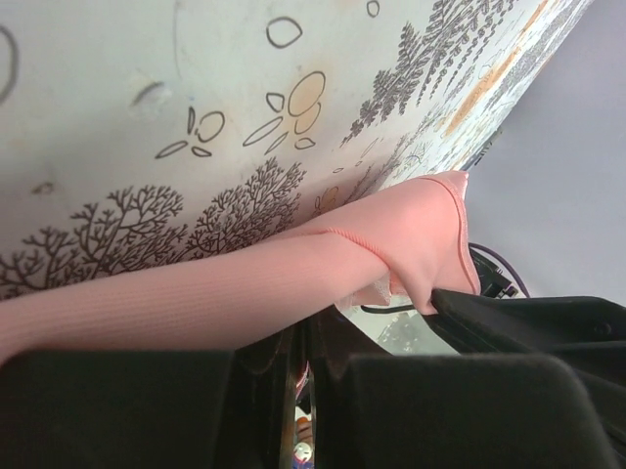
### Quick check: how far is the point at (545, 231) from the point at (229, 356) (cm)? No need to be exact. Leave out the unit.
81

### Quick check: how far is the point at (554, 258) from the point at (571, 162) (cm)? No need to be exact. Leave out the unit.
21

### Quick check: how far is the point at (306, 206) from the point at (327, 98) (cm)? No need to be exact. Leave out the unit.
4

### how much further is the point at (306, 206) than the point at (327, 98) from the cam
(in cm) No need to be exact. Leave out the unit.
4

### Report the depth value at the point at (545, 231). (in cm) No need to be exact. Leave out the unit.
71

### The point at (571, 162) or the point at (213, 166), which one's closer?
point at (213, 166)

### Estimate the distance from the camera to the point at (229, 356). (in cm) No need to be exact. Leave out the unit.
3

